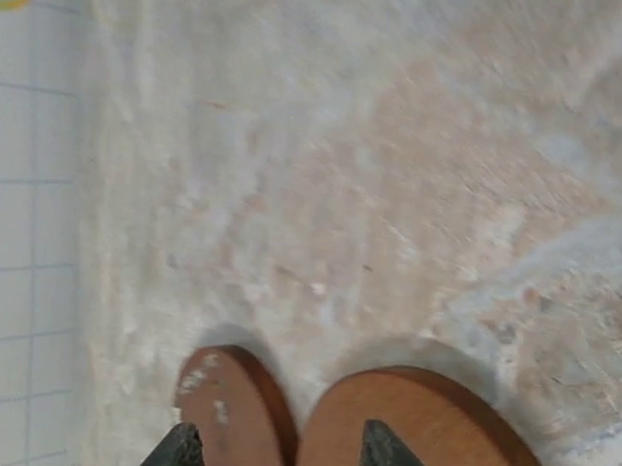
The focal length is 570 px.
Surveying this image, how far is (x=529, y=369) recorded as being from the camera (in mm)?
160

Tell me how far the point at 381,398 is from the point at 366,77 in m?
0.112

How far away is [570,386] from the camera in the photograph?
152 mm

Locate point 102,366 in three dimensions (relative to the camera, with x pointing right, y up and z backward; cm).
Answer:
(-17.0, -10.9, -44.9)

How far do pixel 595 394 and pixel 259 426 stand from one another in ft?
0.467

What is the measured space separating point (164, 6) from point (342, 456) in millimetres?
276

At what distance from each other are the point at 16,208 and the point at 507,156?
0.489 meters

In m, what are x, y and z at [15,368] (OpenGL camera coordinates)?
(-0.294, -0.134, -0.540)

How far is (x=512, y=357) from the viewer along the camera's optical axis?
16.5cm

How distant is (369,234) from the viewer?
0.208 meters

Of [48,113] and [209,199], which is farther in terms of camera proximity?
[48,113]

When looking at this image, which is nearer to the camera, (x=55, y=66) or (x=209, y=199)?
(x=209, y=199)

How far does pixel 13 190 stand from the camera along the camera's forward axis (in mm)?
517

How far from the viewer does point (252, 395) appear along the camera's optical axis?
9.79 inches

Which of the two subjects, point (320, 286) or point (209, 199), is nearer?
point (320, 286)

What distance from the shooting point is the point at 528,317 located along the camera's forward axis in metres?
0.161

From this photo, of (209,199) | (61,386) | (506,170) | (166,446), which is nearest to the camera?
(166,446)

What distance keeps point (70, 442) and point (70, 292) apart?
146 mm

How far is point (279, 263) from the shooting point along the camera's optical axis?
252 mm

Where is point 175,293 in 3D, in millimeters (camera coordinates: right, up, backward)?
(-82, -37, -338)

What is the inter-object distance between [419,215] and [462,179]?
20 millimetres

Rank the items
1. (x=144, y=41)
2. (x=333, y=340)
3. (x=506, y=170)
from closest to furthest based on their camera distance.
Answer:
1. (x=506, y=170)
2. (x=333, y=340)
3. (x=144, y=41)

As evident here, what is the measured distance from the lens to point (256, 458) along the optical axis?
0.812ft
